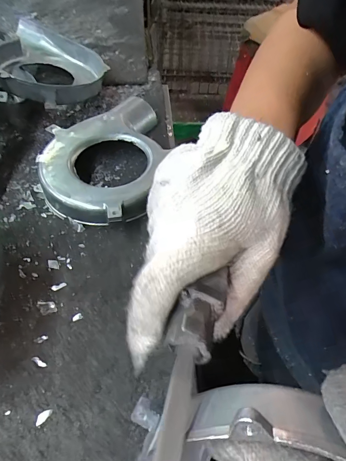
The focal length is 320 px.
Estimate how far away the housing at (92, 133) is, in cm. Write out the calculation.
Opposite edges: (38, 156), (165, 156)
Physical span ≈ 14.8 cm
Apparent span = 165 - 38 = 127 px
Distance from the camera = focal length · physical span / apparent span = 320 · 14.8 / 127 = 37.3 cm
